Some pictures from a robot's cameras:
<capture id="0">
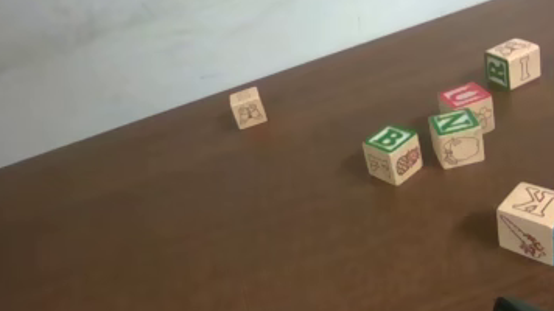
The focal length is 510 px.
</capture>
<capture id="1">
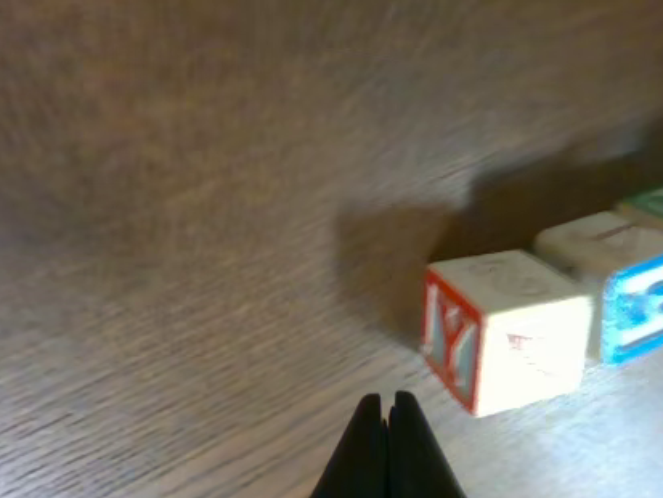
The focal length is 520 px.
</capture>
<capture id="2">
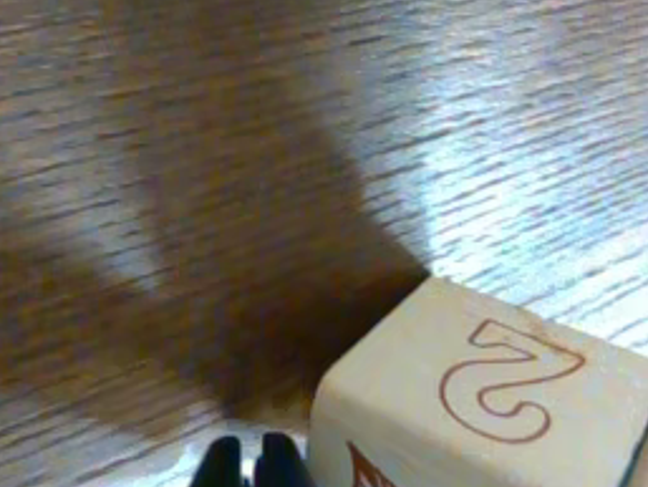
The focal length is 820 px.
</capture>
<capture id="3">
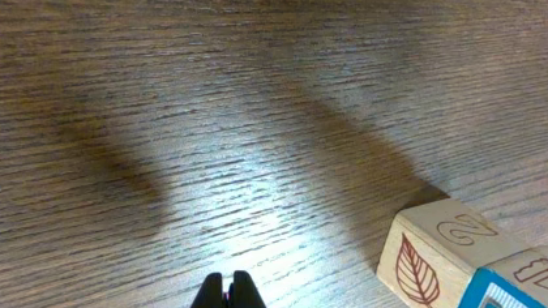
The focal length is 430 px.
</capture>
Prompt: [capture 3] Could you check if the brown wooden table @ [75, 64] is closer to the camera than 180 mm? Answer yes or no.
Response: yes

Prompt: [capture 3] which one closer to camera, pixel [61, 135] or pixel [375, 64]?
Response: pixel [61, 135]

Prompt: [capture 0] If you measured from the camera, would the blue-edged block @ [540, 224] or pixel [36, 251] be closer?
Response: the blue-edged block @ [540, 224]

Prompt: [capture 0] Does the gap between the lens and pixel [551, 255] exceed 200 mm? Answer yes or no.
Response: yes

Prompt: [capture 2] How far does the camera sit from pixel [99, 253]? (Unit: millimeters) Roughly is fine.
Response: roughly 82 mm

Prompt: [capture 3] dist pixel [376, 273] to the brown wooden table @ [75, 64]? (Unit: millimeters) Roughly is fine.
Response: roughly 131 mm

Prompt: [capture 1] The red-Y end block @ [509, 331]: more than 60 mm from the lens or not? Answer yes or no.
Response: yes

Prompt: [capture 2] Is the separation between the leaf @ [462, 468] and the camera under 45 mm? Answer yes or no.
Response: no

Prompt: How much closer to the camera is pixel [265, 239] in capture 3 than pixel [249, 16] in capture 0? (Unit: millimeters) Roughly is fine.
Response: 465 mm

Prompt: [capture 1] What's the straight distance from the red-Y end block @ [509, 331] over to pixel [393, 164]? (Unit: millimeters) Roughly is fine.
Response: roughly 50 mm

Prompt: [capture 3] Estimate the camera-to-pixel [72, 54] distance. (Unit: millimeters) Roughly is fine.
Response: roughly 73 mm

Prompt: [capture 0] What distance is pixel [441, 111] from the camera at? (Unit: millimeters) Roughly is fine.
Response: roughly 416 mm

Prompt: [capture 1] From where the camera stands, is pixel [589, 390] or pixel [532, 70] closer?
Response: pixel [532, 70]

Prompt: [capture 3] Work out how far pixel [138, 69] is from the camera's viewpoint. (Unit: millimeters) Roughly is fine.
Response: roughly 81 mm

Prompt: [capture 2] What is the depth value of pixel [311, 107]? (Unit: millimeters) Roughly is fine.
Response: roughly 89 mm

